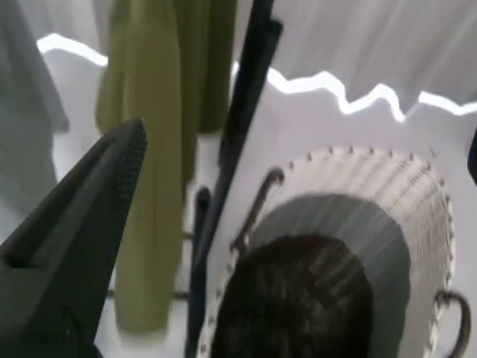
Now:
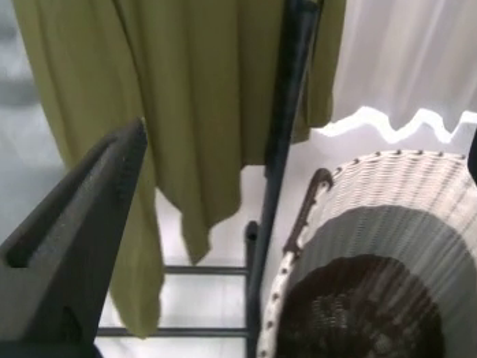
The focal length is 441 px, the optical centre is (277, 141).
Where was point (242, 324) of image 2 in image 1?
[187, 288]
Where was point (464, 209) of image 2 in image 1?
[405, 203]
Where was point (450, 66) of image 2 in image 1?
[413, 47]
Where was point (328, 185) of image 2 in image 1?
[280, 181]
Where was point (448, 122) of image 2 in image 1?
[405, 101]
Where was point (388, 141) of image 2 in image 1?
[343, 111]
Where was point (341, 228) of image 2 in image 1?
[289, 211]
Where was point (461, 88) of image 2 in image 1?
[422, 70]
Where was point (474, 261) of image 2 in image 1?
[409, 251]
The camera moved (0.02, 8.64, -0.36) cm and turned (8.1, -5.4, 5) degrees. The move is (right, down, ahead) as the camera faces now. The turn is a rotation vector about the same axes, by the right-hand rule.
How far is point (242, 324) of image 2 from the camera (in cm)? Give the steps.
Match in image 1: (187, 288)
Lens distortion: small
Corrected for the turn = (187, 288) rotated by (-8.1, 5.4, -5) degrees = (242, 365)
Shift in y = 365 - 324 = 41 px
Pixels from centre = 365 - 141 = 224 px
Depth = (focal length * move down - pixels from centre * move ahead) / shift = (441 * 8.64 - 224 * (-0.36)) / 41 = (3810.24 - (-80.64)) / 41 = 3890.88 / 41 = 94.9 cm
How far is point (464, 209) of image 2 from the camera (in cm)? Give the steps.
Match in image 1: (405, 203)
Lens distortion: small
Corrected for the turn = (405, 203) rotated by (-8.1, 5.4, -5) degrees = (464, 257)
Shift in y = 257 - 209 = 48 px
Pixels from centre = 257 - 141 = 116 px
Depth = (focal length * move down - pixels from centre * move ahead) / shift = (441 * 8.64 - 116 * (-0.36)) / 48 = (3810.24 - (-41.76)) / 48 = 3852 / 48 = 80.2 cm
